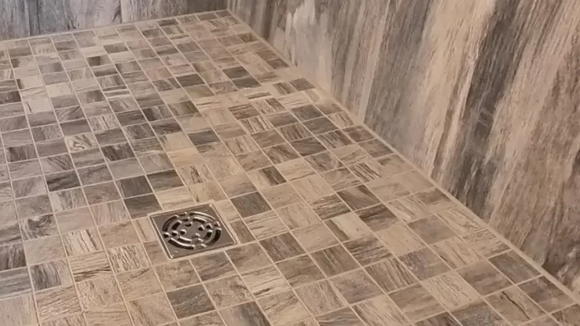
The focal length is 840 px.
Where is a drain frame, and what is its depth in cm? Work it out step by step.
Location: (196, 212)
Edges: (155, 230), (232, 233)
Size in the image = sqrt((232 - 155)^2 + (233 - 230)^2) = 77 px
Physical size: about 10.1 cm
Distance = focal length * physical size / size in the image = 840 * 10.1 / 77 = 110.2 cm
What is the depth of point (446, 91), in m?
1.113
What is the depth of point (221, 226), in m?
1.109
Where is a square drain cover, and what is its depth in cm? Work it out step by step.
Location: (192, 231)
Edges: (156, 229), (229, 232)
Size in the image = sqrt((229 - 156)^2 + (232 - 229)^2) = 73 px
Physical size: about 9.7 cm
Distance = focal length * physical size / size in the image = 840 * 9.7 / 73 = 111.6 cm
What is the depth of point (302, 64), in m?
1.443
